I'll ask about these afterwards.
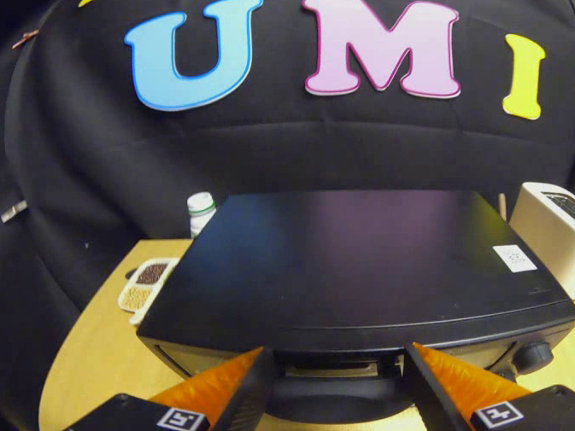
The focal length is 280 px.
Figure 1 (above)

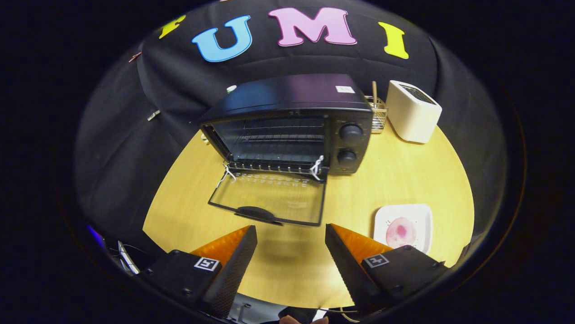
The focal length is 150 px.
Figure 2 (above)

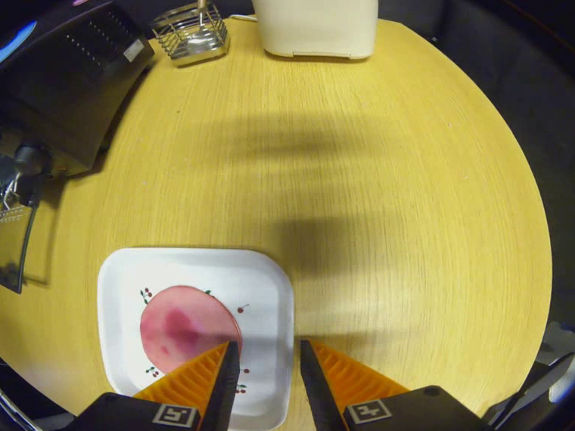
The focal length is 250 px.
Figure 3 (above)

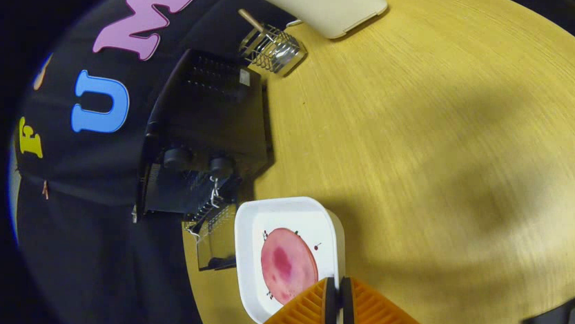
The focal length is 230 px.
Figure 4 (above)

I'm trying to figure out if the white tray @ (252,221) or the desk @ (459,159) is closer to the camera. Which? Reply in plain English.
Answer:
Between the desk @ (459,159) and the white tray @ (252,221), the nearer to the camera turns out to be the desk.
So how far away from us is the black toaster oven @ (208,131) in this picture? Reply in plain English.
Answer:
The image puts the black toaster oven @ (208,131) at a depth of 11.4in.
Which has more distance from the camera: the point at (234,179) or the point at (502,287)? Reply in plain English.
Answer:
Of the pair the point at (502,287) and the point at (234,179), the one farther out is the point at (234,179).
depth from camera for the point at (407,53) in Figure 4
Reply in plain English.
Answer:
The point at (407,53) in Figure 4 is at a depth of 8.1in.
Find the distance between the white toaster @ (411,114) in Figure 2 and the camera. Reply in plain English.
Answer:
The white toaster @ (411,114) in Figure 2 lies at roughly 10.9in from the camera.
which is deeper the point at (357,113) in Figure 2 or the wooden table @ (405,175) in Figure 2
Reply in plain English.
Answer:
When the point at (357,113) in Figure 2 and the wooden table @ (405,175) in Figure 2 are compared by camera distance, the farther is the wooden table @ (405,175) in Figure 2.
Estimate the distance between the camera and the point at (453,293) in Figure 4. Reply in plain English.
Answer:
The distance between the lens and the point at (453,293) in Figure 4 is 4.7in.
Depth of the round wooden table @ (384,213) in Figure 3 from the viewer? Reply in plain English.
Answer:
Seen from the camera, the round wooden table @ (384,213) in Figure 3 lies at a depth of 6.5in.
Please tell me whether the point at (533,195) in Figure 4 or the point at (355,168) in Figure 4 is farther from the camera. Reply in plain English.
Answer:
Comparing the point at (355,168) in Figure 4 and the point at (533,195) in Figure 4, the more distant object is the point at (355,168) in Figure 4.
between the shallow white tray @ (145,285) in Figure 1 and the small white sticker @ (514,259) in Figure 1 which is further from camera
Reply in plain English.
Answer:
Seen from the camera, of the shallow white tray @ (145,285) in Figure 1 and the small white sticker @ (514,259) in Figure 1 the further one is the shallow white tray.
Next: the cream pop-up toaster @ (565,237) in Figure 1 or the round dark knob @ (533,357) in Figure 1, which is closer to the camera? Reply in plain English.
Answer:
The cream pop-up toaster @ (565,237) in Figure 1 and the round dark knob @ (533,357) in Figure 1 differ in depth, and the closer of them is the round dark knob.
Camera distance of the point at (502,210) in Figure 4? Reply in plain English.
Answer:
Looking through the camera, the point at (502,210) in Figure 4 is about 4.3in away.
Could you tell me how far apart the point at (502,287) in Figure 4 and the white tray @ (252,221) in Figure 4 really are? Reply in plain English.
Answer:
Taking depth into account, the point at (502,287) in Figure 4 and the white tray @ (252,221) in Figure 4 are 10.3in apart.
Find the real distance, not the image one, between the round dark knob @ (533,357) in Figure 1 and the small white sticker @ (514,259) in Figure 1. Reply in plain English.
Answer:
The small white sticker @ (514,259) in Figure 1 lies at a distance from the round dark knob @ (533,357) in Figure 1 of about 3.7in.
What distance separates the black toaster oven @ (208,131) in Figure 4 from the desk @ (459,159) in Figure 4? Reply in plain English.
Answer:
The Euclidean distance from the black toaster oven @ (208,131) in Figure 4 to the desk @ (459,159) in Figure 4 measures 11.3in.
